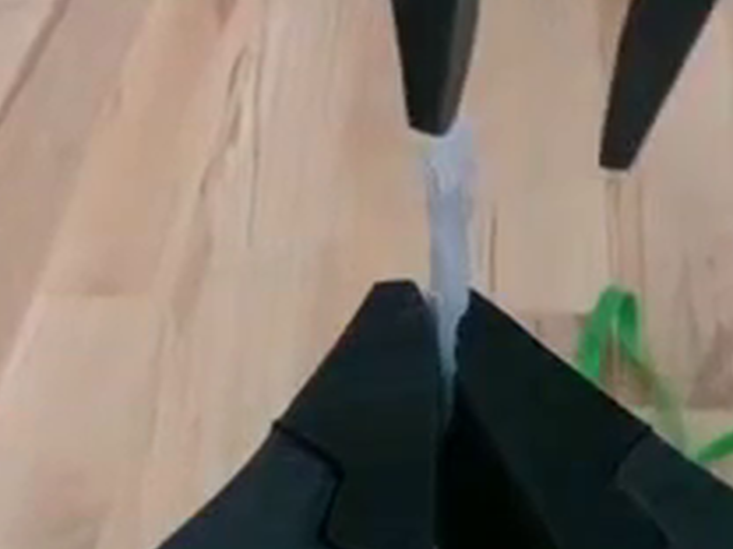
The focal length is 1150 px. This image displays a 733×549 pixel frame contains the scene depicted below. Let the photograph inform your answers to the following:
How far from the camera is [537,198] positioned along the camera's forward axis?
14.29 inches

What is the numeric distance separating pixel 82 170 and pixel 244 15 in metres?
0.097

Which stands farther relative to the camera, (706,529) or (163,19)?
(163,19)

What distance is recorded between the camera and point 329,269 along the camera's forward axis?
1.157 feet

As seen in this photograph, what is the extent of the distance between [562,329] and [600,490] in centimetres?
26.6

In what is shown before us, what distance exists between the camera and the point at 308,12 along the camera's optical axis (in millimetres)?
439

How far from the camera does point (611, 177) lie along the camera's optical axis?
1.199ft

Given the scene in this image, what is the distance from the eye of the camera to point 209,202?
0.376 meters

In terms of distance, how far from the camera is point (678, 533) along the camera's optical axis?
62 mm

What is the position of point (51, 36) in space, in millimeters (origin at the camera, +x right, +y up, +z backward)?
(-126, 95, -445)

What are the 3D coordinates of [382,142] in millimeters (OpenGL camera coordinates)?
(5, 45, -387)

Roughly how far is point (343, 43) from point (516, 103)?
7.3 cm

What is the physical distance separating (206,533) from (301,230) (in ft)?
0.993

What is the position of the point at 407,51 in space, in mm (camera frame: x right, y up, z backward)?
(5, 27, -137)

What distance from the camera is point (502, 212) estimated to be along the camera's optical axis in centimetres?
36.1

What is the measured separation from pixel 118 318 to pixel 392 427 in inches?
11.15

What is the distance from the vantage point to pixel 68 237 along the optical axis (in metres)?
0.372

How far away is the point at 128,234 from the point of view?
1.217 ft

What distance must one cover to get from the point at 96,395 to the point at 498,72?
0.180m
